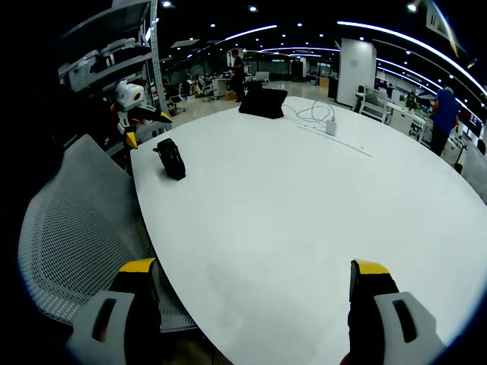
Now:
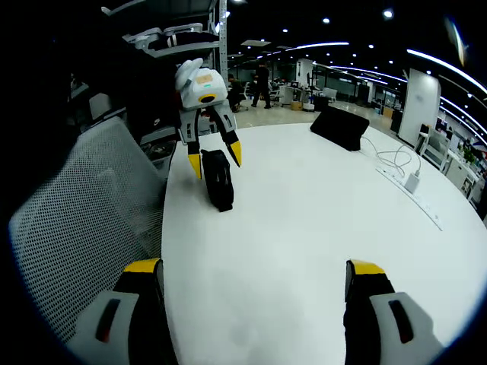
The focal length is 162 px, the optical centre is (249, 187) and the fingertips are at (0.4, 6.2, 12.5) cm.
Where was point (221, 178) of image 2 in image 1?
[173, 155]
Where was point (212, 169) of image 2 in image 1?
[166, 150]
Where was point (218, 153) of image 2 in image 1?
[167, 140]
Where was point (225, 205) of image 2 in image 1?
[179, 175]
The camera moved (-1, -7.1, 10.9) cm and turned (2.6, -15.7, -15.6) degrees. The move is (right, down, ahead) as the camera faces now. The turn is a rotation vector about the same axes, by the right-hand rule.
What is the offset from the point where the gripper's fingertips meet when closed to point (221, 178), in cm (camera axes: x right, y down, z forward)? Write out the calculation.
In image 1: (173, 155)
Lens distortion: too large to triangulate
Depth ≈ 26.6 cm
Right of the camera ≈ -4.8 cm
Down from the camera ≈ -1.5 cm
Offset = (right, down, depth) - fingertips = (-4.8, -1.5, 26.6) - (0.4, 6.2, 12.5) = (-5.2, -7.7, 14.1) cm
Would the fingertips close on that exact spot? no
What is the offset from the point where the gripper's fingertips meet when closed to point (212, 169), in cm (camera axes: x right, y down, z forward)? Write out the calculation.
In image 1: (166, 150)
Lens distortion: too large to triangulate
Depth ≈ 26.7 cm
Right of the camera ≈ -6.3 cm
Down from the camera ≈ -3.0 cm
Offset = (right, down, depth) - fingertips = (-6.3, -3.0, 26.7) - (0.4, 6.2, 12.5) = (-6.7, -9.2, 14.2) cm
Would the fingertips close on that exact spot? no
